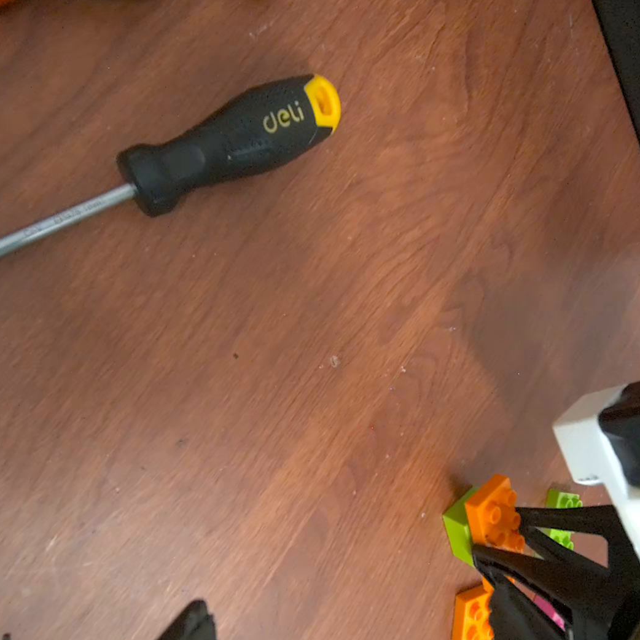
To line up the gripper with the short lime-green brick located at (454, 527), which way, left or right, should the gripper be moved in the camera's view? right
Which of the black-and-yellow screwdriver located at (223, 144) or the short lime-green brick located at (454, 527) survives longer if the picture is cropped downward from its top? the short lime-green brick
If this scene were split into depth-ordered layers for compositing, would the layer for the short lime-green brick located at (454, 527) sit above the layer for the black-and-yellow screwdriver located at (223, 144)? no
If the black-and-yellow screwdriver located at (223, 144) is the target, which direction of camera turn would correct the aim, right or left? left
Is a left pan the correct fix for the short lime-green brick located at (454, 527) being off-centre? no
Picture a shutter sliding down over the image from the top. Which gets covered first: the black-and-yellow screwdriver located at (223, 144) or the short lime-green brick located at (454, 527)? the black-and-yellow screwdriver
